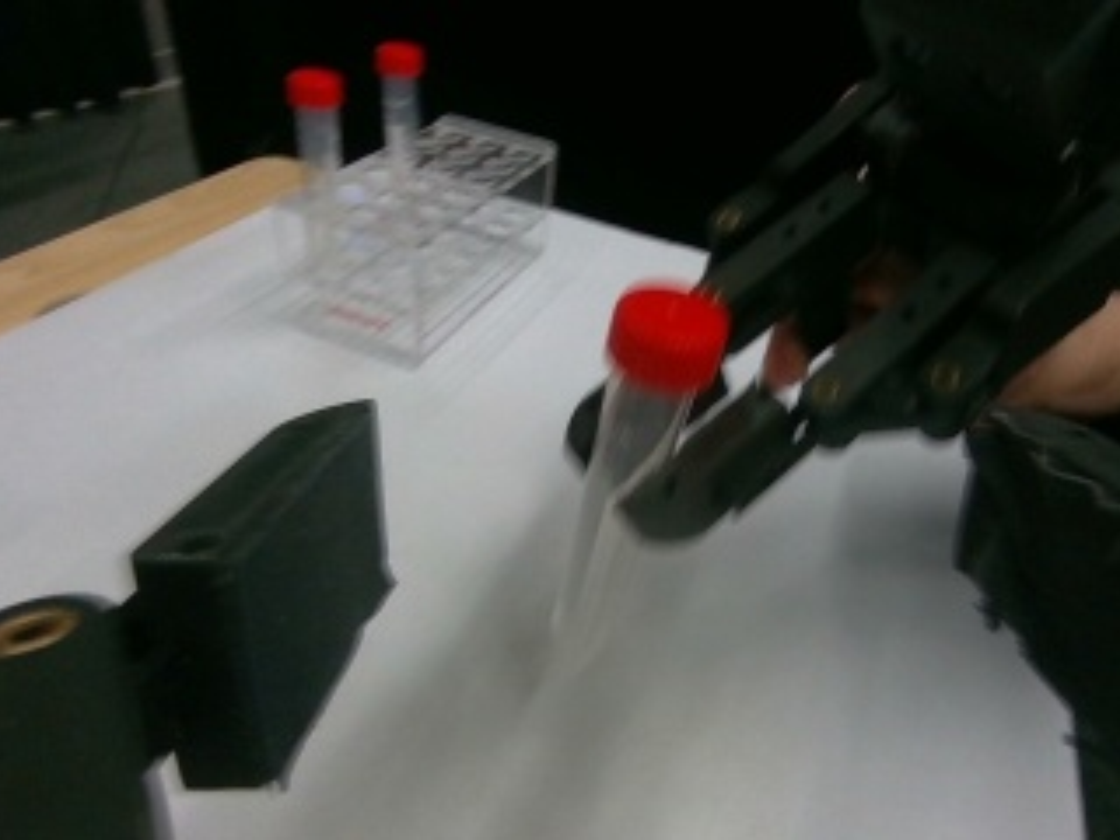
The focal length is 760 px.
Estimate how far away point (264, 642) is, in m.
0.077
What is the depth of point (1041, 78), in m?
0.138
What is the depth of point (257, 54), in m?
1.297
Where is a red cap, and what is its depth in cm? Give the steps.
Pixel: (670, 323)
Endpoints: (614, 324), (723, 351)
Apparent size = √((723 − 614)² + (351 − 324)²) = 112 px
Actual size ≈ 2.0 cm
Depth = focal length × actual size ÷ apparent size = 760 × 2.0 ÷ 112 = 13.6 cm
